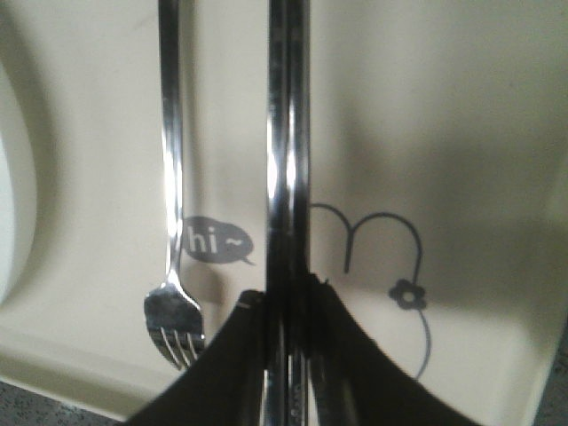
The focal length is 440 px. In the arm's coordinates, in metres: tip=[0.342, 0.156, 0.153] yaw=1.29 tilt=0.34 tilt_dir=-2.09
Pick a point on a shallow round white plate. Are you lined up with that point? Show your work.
Shallow round white plate: pixel (19, 208)
Where the gripper would land: (292, 322)
Error right in the picture ≈ -0.112 m
Error up in the picture ≈ 0.018 m
Picture right, in the arm's axes = (cos(yaw), sin(yaw)) = (cos(1.29), sin(1.29)) = (0.277, 0.961)
Picture up, in the arm's axes = (-sin(yaw), cos(yaw)) = (-0.961, 0.277)
Move = error right × picture right + error up × picture up = -0.112 × (0.277, 0.961) + 0.018 × (-0.961, 0.277) = (-0.048, -0.103) m
New position = tip + move = (0.342, 0.156) + (-0.048, -0.103) = (0.294, 0.053) m
Length of the move = √((-0.048)² + (-0.103)²) = 0.114 m
Lined up (within 0.02 m)? 0.114 ≥ 0.02, so no
